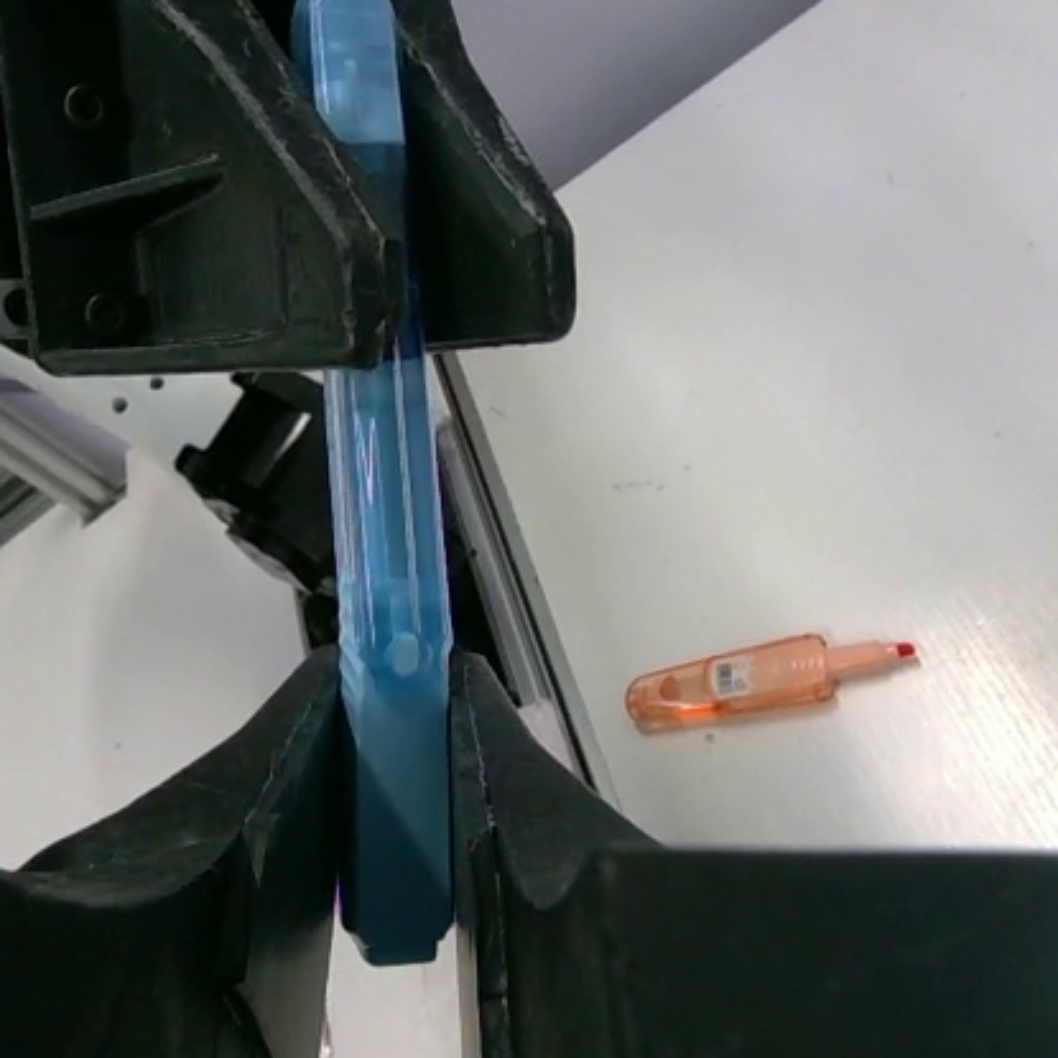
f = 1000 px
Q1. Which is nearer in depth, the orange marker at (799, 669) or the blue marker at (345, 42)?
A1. the blue marker

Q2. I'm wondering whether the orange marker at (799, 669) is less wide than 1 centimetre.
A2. no

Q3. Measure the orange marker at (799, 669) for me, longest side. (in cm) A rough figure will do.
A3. 11 centimetres

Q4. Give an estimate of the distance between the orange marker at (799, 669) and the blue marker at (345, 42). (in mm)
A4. 323 millimetres

